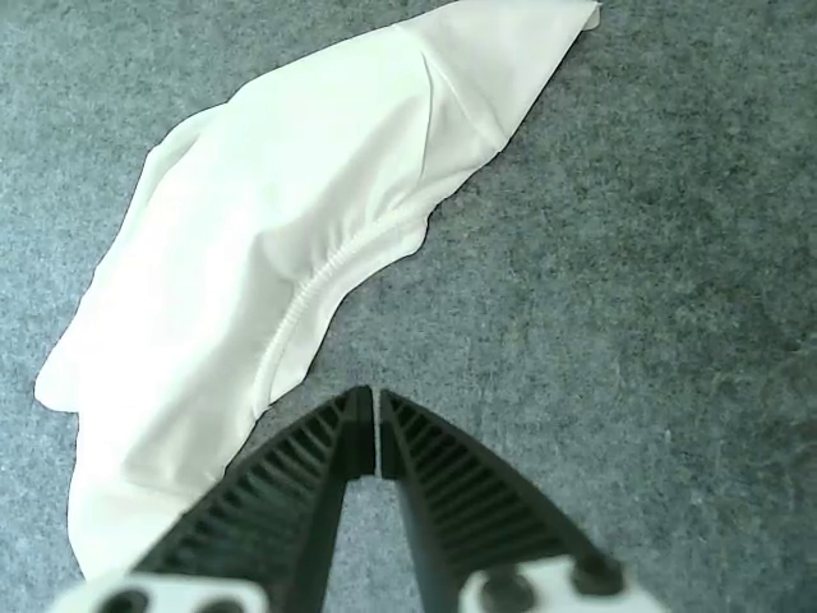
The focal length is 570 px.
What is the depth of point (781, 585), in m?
0.261
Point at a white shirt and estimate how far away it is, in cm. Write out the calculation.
Position in the image: (280, 257)
Endpoints: (165, 138), (346, 294)
Size in pixels = √((346 - 165)² + (294 - 138)²) = 239 px
Actual size ≈ 11.9 cm
Distance = focal length × actual size / size in pixels = 570 × 11.9 / 239 = 28.4 cm
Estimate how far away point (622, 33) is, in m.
0.297
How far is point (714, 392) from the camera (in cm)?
27.3
